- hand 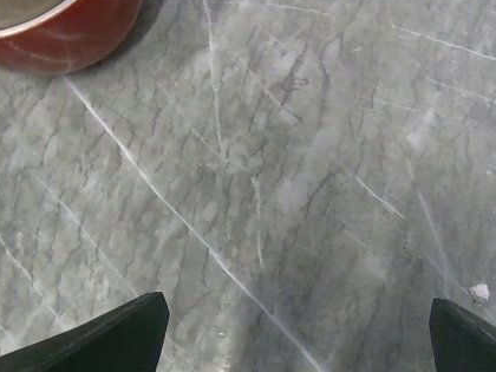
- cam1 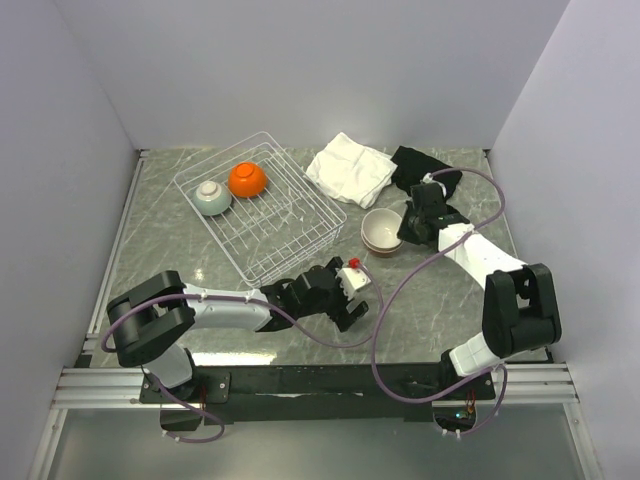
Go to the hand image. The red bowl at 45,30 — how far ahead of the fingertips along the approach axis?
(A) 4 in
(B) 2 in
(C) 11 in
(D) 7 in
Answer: (A)
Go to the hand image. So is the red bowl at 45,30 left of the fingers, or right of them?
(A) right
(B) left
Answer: (B)
